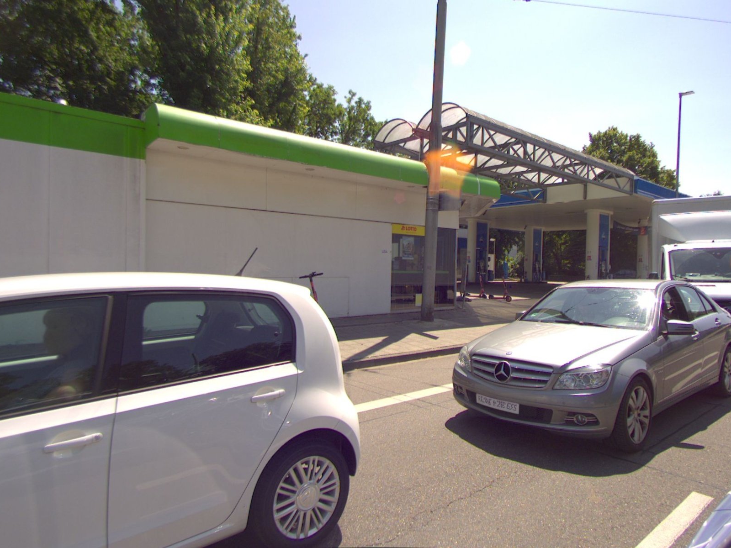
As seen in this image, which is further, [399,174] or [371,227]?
[371,227]

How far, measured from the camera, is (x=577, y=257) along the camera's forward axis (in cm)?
4803

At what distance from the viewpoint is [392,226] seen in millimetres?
12279

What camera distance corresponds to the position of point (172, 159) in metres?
8.79

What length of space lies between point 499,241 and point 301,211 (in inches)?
1721

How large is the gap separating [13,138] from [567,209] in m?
27.2

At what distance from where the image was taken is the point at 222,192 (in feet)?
30.8

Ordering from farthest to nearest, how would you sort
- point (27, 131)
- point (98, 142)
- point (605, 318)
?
point (98, 142), point (27, 131), point (605, 318)

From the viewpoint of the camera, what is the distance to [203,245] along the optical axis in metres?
9.21

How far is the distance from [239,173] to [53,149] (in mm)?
3217

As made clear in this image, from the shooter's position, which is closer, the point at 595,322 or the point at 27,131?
the point at 595,322

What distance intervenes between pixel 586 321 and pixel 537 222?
33.4 m

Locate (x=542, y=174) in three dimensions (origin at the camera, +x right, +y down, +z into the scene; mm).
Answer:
(9170, -4955, 23156)

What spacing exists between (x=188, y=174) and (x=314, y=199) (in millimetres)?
2882

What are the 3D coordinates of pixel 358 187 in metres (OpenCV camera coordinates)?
(-0.17, -2.12, 11.53)

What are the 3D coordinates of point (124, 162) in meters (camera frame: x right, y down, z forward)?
(-4.23, -1.88, 8.10)

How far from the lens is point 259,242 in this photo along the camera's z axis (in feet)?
32.6

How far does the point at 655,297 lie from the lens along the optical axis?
531cm

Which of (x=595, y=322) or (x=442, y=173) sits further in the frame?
(x=442, y=173)

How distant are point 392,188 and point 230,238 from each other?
15.3 feet

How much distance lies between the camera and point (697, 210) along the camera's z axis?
10.2m

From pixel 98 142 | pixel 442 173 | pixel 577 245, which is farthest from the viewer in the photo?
pixel 577 245

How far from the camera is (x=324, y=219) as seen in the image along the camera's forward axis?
431 inches
